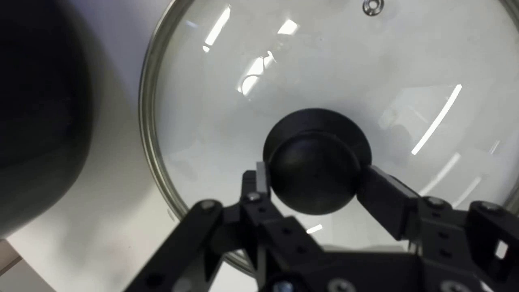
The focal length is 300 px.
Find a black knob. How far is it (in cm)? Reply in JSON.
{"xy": [316, 179], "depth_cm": 15.8}
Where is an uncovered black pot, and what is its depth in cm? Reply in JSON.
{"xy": [39, 121], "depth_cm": 16.7}
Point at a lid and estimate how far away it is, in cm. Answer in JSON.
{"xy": [324, 73], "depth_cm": 18.6}
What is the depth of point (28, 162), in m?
0.17
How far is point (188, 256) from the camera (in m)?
0.09
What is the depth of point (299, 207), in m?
0.17
